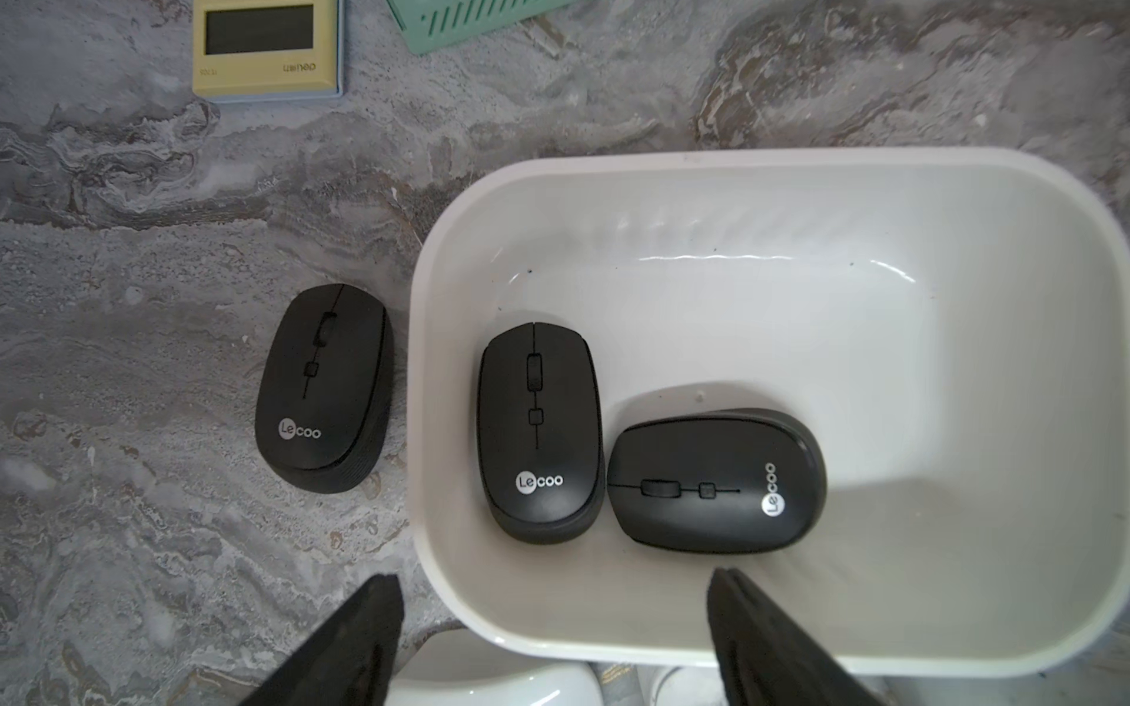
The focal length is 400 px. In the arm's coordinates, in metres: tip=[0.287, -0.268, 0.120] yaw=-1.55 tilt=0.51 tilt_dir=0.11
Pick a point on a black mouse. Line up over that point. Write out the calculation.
Black mouse: at (539, 398)
Where the gripper would land: (563, 494)
Gap right in the image ~ -0.011 m
Gap up in the image ~ 0.037 m
Image right, in the arm's axes = (cos(yaw), sin(yaw)) = (cos(-1.55), sin(-1.55)) = (0.021, -1.000)
Image up, in the arm's axes = (-sin(yaw), cos(yaw)) = (1.000, 0.021)
Move = gap right * image right + gap up * image up = -0.011 * (0.021, -1.000) + 0.037 * (1.000, 0.021) = (0.037, 0.012) m
New position = tip + move = (0.287, -0.268) + (0.037, 0.012) = (0.324, -0.256) m
Length of the move = sqrt(0.037**2 + 0.012**2) = 0.039 m
Lined up before the move (within 0.02 m)? 0.039 >= 0.02, so no
